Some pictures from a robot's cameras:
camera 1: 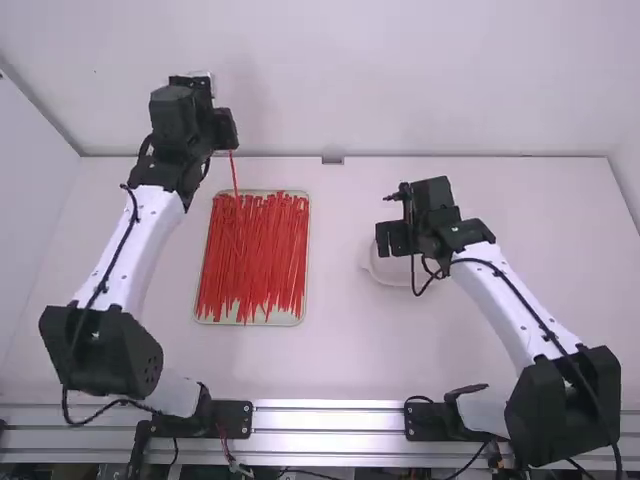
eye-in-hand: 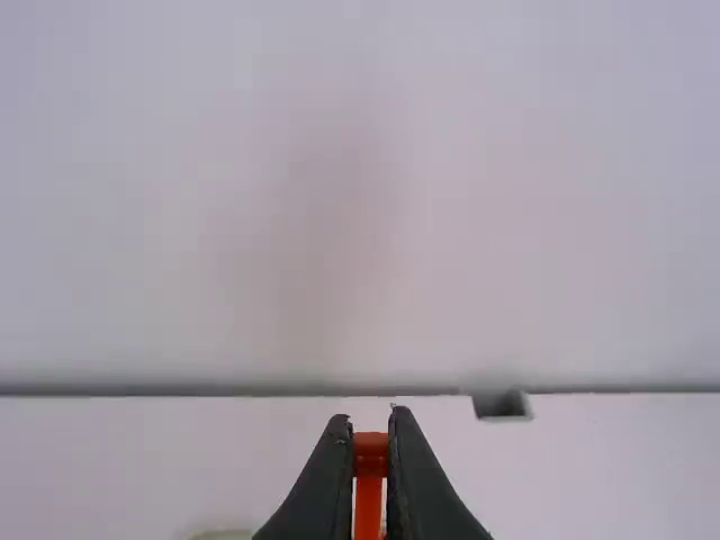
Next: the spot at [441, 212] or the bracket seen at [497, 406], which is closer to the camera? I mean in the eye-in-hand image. The spot at [441, 212]
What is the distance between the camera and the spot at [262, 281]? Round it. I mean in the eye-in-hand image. Approx. 37 cm
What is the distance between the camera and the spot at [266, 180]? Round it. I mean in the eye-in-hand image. Approx. 30 cm
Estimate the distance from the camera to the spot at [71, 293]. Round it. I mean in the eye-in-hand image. Approx. 36 cm
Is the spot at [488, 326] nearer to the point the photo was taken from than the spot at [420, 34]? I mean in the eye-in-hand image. No
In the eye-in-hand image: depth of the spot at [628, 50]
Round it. Approx. 26 cm
